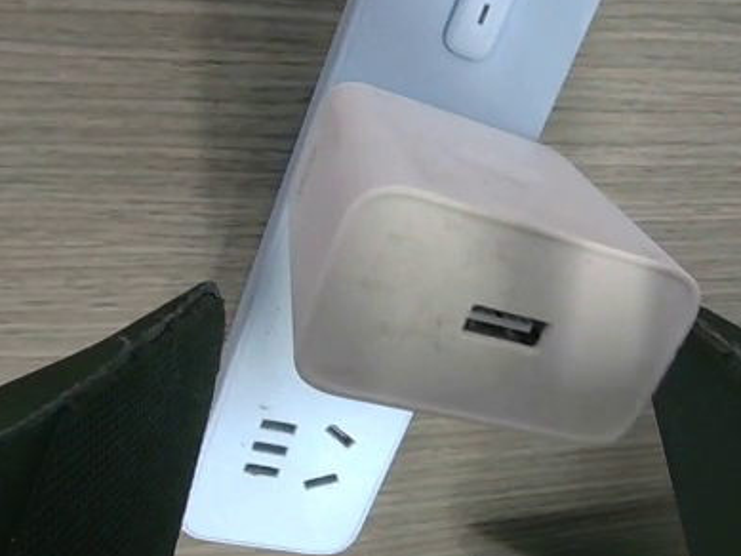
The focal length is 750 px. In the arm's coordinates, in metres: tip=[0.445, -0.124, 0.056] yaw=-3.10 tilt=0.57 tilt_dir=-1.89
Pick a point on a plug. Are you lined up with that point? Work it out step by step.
Plug: at (473, 284)
Going straight down, the gripper lands at: (438, 299)
Offset right in the image: about -0.005 m, ignoring height (the point only appears right of the landing spot because of the viewpoint)
Offset up in the image: about 0.026 m
Image right, in the arm's axes = (cos(yaw), sin(yaw)) = (cos(-3.10), sin(-3.10)) = (-0.999, -0.042)
Image up, in the arm's axes = (-sin(yaw), cos(yaw)) = (0.042, -0.999)
Move = offset right * image right + offset up * image up = -0.005 * (-0.999, -0.042) + 0.026 * (0.042, -0.999) = (0.006, -0.026) m
New position = tip + move = (0.445, -0.124) + (0.006, -0.026) = (0.451, -0.150) m
Distance to move = sqrt(0.006^2 + (-0.026)^2) = 0.027 m
Lined up (within 0.02 m)? 0.027 >= 0.02, so no
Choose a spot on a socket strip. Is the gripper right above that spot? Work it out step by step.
Socket strip: at (294, 459)
Going straight down, the gripper lands at: (438, 299)
Offset right in the image: about -0.031 m
Offset up in the image: about -0.044 m
Image right, in the arm's axes = (cos(yaw), sin(yaw)) = (cos(-3.10), sin(-3.10)) = (-0.999, -0.042)
Image up, in the arm's axes = (-sin(yaw), cos(yaw)) = (0.042, -0.999)
Move = offset right * image right + offset up * image up = -0.031 * (-0.999, -0.042) + (-0.044) * (0.042, -0.999) = (0.029, 0.045) m
New position = tip + move = (0.445, -0.124) + (0.029, 0.045) = (0.474, -0.079) m
Distance to move = sqrt(0.029^2 + 0.045^2) = 0.054 m
Lined up (within 0.02 m)? 0.054 >= 0.02, so no
